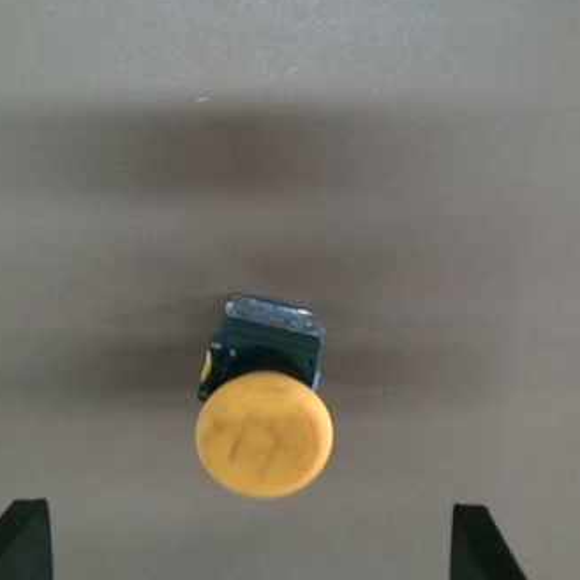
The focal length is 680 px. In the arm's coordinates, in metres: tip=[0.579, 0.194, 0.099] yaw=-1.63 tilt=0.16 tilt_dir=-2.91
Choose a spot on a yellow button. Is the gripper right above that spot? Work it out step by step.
Yellow button: at (261, 438)
Going straight down, the gripper lands at: (258, 459)
Error right in the image ≈ 0.002 m
Error up in the image ≈ 0.007 m
Image right, in the arm's axes = (cos(yaw), sin(yaw)) = (cos(-1.63), sin(-1.63)) = (-0.059, -0.998)
Image up, in the arm's axes = (-sin(yaw), cos(yaw)) = (0.998, -0.059)
Move = error right × image right + error up × image up = 0.002 × (-0.059, -0.998) + 0.007 × (0.998, -0.059) = (0.007, -0.002) m
Target = tip + move = (0.579, 0.194) + (0.007, -0.002) = (0.586, 0.192) m
Distance to move = √(0.007² + (-0.002)²) = 0.007 m
Lined up (within 0.02 m)? 0.007 < 0.02, so yes
